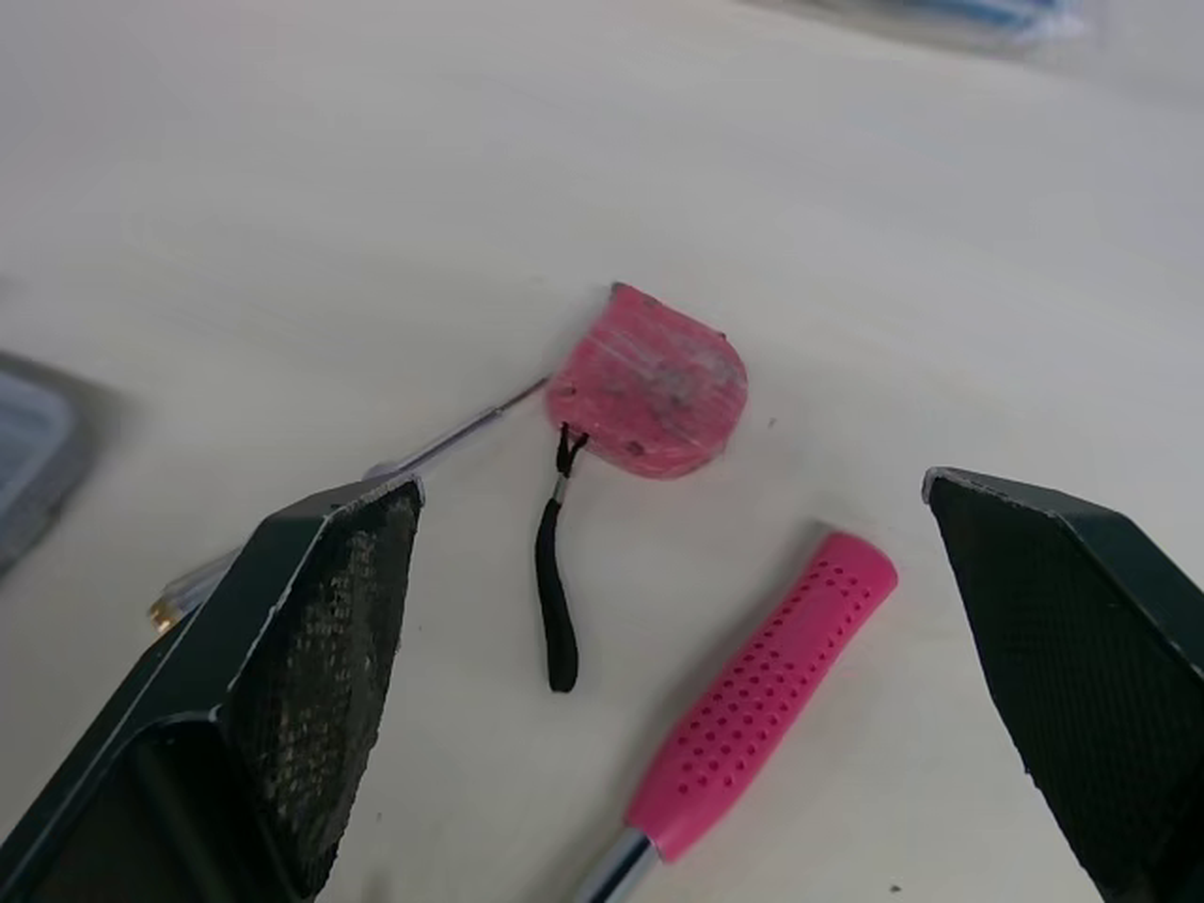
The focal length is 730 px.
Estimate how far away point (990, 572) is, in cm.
8.6
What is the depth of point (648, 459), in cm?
21.8
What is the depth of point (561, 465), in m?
0.222
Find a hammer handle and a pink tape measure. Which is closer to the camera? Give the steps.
Hammer handle: at (753, 715), depth: about 18.0 cm
Pink tape measure: at (644, 399), depth: about 22.6 cm
Depths: 18.0 < 22.6
Answer: hammer handle
